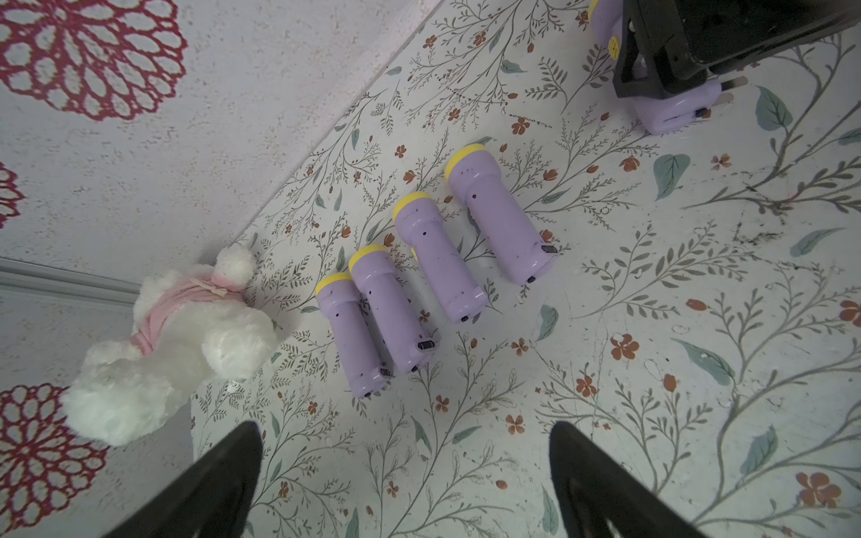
What is the real-world size of the purple flashlight at [410, 346] at its longest? Use inches. 4.7
Is the purple flashlight at [410, 346] more than 0.82 in in width? (Y/N) Y
What's the distance between the purple flashlight at [410, 346] and the yellow cap at [452, 161]? Use inches. 6.3
